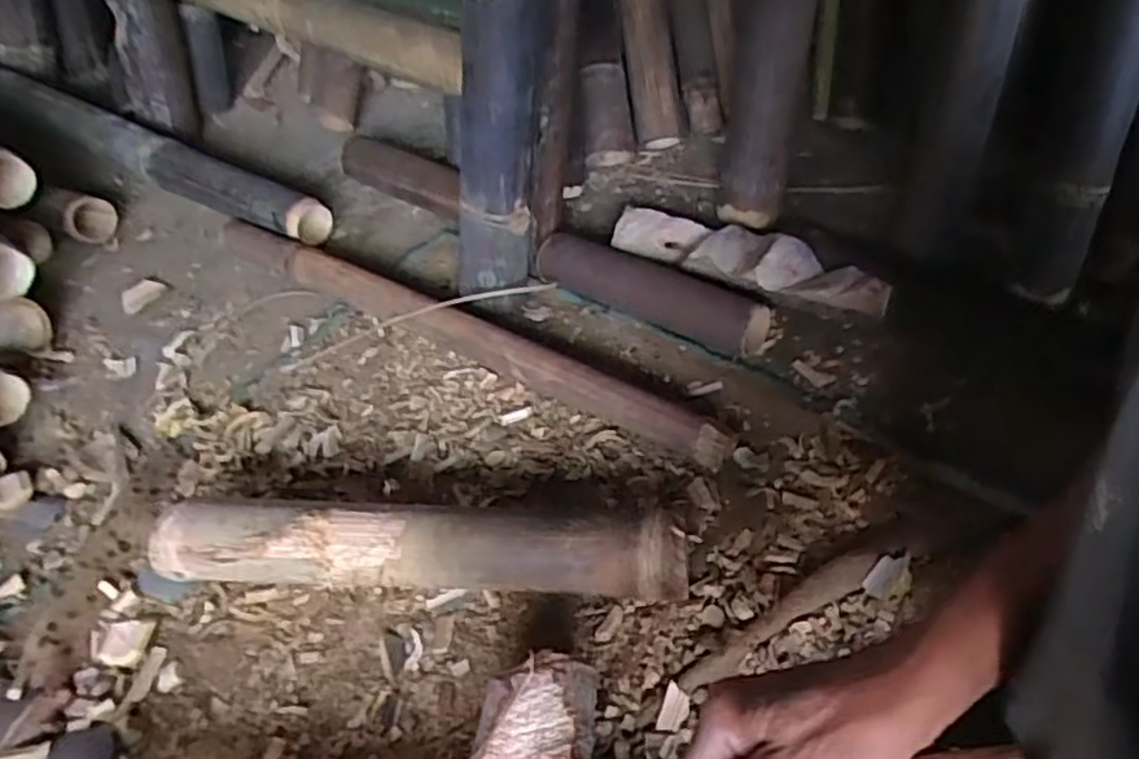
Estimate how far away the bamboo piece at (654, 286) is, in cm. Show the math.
Opposite edges: (540, 246), (765, 338)
Real size ~ 24.9 cm
Size in pixels = sqrt((765 - 540)**2 + (338 - 246)**2) = 243 px
Focal length ~ 750 px
Distance = focal length * real size / size in pixels = 750 * 24.9 / 243 = 76.9 cm
